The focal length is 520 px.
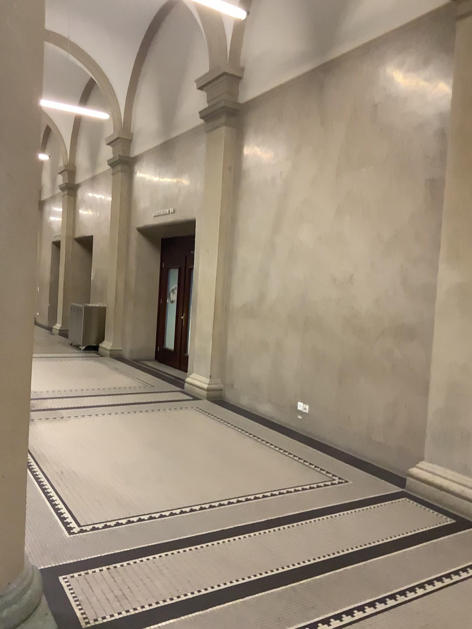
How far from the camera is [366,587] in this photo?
9.55 feet

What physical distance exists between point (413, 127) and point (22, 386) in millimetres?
4040

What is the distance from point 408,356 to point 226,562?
8.54 ft

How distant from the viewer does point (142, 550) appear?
10.3 feet

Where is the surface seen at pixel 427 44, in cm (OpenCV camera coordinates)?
(168, -230, 458)

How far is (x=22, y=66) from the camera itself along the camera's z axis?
216 centimetres

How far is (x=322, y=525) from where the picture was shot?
12.0ft

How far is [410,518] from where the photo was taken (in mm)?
3896

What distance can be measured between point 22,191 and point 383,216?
3641mm

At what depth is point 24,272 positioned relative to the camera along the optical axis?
222cm

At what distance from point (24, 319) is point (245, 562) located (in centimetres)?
193

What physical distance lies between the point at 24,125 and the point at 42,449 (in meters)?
3.57

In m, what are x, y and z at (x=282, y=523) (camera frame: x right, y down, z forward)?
(0.33, 1.50, 3.65)

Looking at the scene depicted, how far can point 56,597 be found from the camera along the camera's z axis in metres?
2.57

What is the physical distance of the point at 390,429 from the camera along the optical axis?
4.97 meters

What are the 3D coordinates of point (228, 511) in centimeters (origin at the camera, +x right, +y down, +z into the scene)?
(-5, 147, 379)

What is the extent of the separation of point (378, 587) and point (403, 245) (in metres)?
2.95

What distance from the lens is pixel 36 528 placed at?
3.31 metres
